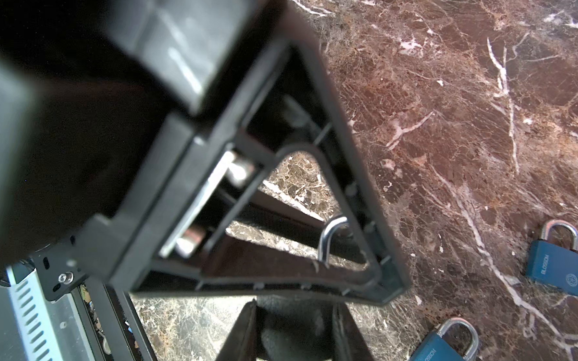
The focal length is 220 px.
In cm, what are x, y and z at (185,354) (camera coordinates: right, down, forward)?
(-11.2, 17.7, 23.1)

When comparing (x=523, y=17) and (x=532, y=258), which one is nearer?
(x=532, y=258)

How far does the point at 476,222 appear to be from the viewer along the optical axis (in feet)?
0.742

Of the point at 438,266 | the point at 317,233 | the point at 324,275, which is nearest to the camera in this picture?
the point at 324,275

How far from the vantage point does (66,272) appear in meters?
0.268

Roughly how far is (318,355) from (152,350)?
9.90 inches

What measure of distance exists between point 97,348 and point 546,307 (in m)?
0.471

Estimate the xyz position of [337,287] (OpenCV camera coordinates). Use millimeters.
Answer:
(16, 33, 69)

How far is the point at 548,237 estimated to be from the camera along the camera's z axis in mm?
212

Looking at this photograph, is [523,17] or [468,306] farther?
[523,17]

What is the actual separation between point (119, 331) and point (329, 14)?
0.475 m

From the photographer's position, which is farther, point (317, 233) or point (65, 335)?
point (65, 335)

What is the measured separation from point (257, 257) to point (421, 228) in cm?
22.9

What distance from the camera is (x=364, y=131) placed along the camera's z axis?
27.3 cm

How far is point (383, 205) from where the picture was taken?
24.4cm

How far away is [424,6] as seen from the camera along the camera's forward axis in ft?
1.019

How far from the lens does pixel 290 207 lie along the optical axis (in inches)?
3.86

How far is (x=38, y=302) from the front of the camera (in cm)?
27.1

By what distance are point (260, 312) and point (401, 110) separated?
275 mm

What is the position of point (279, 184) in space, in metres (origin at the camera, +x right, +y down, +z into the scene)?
(-0.011, 0.005, 0.269)

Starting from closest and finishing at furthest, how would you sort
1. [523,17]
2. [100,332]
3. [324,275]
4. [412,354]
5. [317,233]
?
[324,275], [317,233], [412,354], [100,332], [523,17]

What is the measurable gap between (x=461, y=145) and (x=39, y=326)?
1.785 feet

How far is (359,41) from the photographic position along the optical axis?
0.311m
